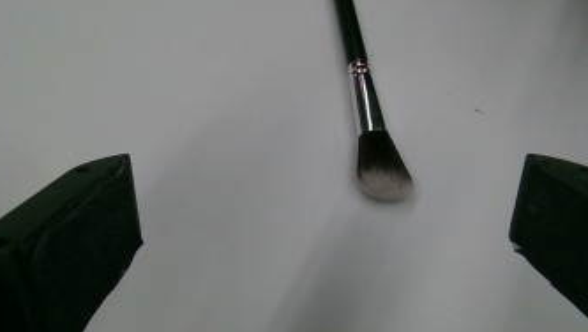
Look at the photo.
Input: Depth reading at the spot at (512, 67)?
Output: Approx. 22.2 centimeters
Input: how about the brush at (368, 105), is it farther than 10 centimeters from the camera
Output: Yes
Input: does the spot at (32, 154) sit further than 30 centimeters away from the lens
Output: No
Input: Need to know the nearer one: the spot at (442, 253) or the spot at (55, 45).
Output: The spot at (442, 253)
Input: Depth check: which is nearer the camera, the spot at (491, 29) or the spot at (131, 249)?
Output: The spot at (131, 249)
Input: Distance, the brush at (368, 105) to the spot at (32, 154)?
Output: Approx. 16.7 centimeters
Input: Q: distance between the spot at (131, 249) and the spot at (491, 29)?
Output: Approx. 24.2 centimeters
Input: Depth estimate for the spot at (32, 71), please.
Output: Approx. 21.2 centimeters
